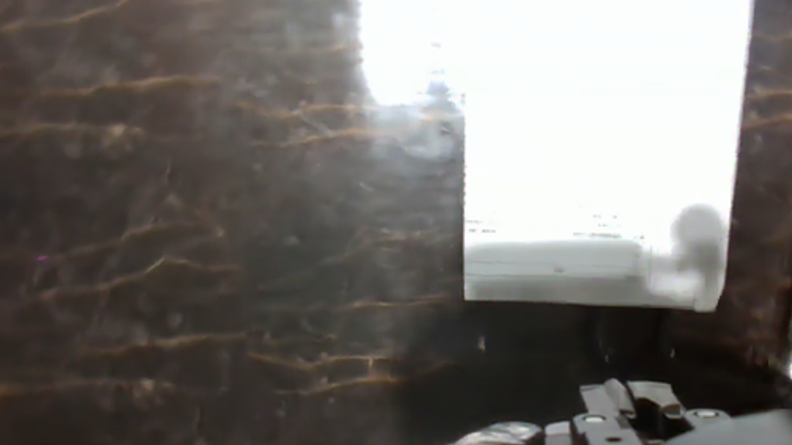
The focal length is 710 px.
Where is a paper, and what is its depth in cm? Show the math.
Position in the image: (597, 44)
Endpoints: (465, 133), (737, 133)
Size in the image = 737 - 465 = 272 px
Real size ≈ 15.2 cm
Distance = focal length · real size / size in the image = 710 · 15.2 / 272 = 39.7 cm
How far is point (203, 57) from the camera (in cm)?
39.6
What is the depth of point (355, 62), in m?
0.400
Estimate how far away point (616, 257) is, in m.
0.410
